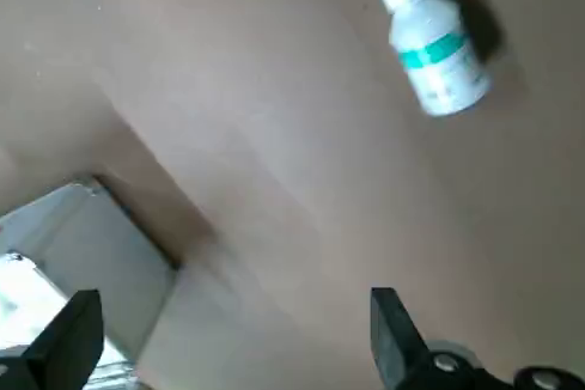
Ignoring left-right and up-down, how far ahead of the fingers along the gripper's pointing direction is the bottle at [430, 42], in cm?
15 centimeters.
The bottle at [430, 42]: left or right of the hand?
Right.
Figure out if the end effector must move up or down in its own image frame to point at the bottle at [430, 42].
Up.
